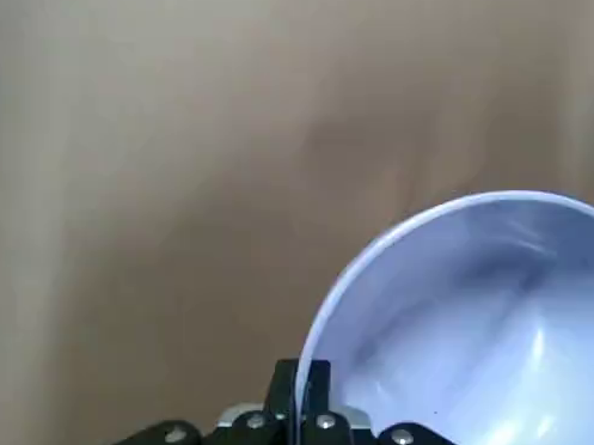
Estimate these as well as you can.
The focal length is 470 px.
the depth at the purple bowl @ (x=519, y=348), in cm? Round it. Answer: 17 centimeters
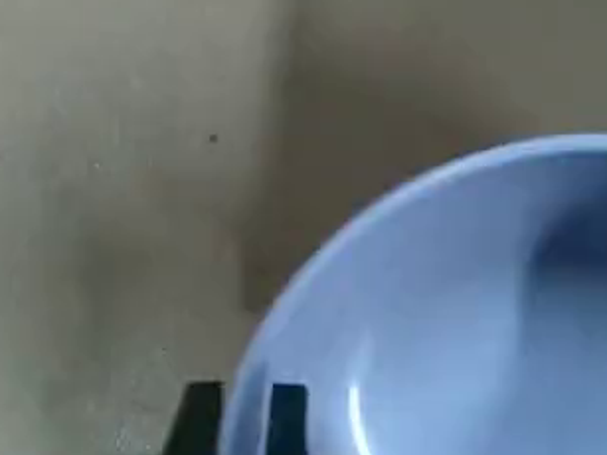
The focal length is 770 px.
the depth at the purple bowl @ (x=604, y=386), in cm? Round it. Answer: 18 centimeters
